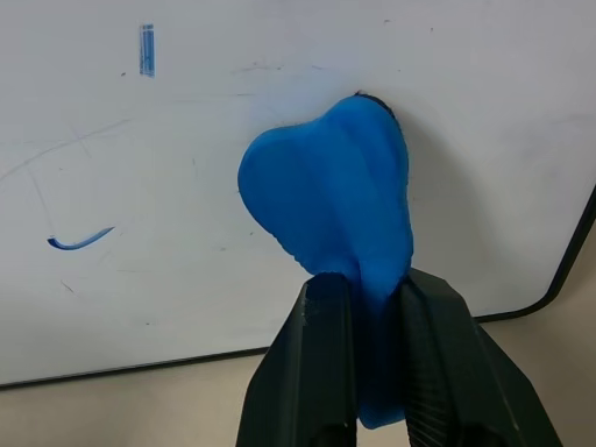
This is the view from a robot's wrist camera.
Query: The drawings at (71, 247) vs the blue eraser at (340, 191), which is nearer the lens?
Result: The blue eraser.
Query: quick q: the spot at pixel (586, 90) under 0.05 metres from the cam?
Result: No.
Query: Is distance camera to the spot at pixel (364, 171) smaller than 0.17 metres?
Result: Yes.
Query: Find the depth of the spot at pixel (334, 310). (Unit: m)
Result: Around 0.073 metres.
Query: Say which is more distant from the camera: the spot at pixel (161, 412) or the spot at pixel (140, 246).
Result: The spot at pixel (161, 412).
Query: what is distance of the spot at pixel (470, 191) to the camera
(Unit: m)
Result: Around 0.123 metres.
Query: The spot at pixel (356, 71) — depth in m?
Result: Around 0.097 metres.
